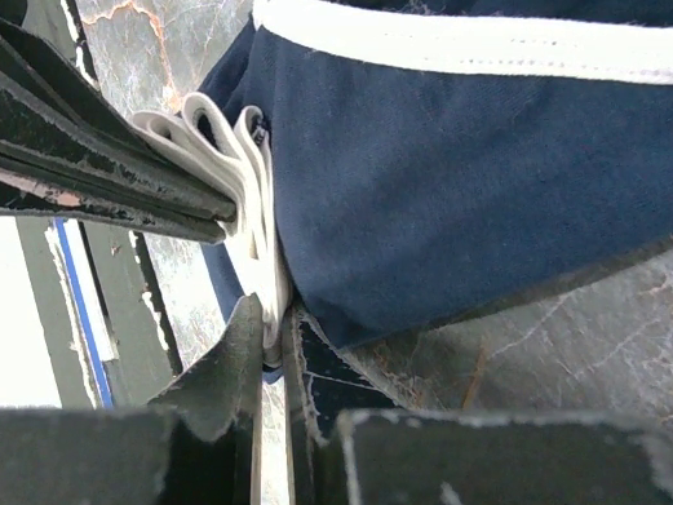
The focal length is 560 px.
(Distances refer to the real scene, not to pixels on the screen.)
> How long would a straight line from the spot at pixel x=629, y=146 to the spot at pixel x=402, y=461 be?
about 7.3cm
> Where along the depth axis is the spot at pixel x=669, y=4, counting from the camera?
about 8.4cm
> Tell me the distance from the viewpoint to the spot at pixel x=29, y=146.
about 10.8cm
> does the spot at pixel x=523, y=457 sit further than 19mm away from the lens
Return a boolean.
true
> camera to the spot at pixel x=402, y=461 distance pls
about 3.3cm
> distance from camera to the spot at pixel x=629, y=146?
about 8.8cm
